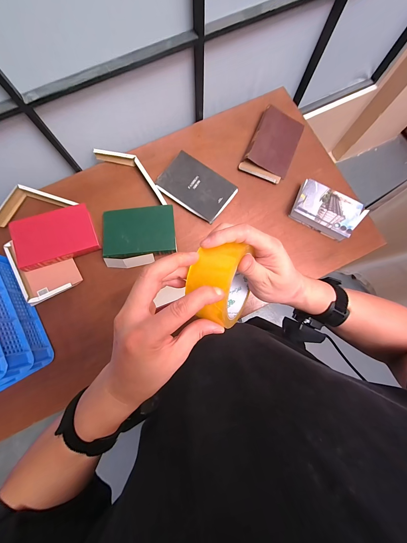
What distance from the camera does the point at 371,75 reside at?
57.60 inches

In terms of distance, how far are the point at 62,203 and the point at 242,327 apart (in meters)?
0.856

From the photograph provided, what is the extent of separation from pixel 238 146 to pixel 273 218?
35.0 cm

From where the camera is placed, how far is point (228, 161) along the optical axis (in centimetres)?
95.4

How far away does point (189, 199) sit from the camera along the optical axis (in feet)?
2.903

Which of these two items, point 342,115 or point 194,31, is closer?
point 194,31

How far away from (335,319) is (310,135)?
98.2 cm

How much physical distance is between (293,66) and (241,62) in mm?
299

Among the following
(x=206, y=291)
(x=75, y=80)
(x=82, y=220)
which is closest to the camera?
(x=206, y=291)

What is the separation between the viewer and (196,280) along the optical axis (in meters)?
0.238

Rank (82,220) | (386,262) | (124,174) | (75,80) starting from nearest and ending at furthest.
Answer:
(75,80), (82,220), (124,174), (386,262)

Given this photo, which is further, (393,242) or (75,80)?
(393,242)

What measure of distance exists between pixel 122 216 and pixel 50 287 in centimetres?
38.2

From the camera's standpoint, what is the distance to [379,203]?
1147 millimetres

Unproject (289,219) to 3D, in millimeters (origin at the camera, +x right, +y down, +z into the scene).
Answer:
(348, -209, 908)

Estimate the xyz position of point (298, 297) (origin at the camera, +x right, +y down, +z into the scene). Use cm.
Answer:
(12.3, 3.3, 29.1)

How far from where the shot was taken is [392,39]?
127.1cm

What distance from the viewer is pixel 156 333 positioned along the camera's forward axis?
19.7 cm

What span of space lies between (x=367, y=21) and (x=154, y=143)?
4.751 feet

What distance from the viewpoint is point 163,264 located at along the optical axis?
0.720ft

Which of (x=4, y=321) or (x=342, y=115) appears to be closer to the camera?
(x=4, y=321)

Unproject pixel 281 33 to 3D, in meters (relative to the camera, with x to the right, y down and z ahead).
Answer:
(0.310, -0.939, 0.895)

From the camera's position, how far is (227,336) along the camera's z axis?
1.315 feet
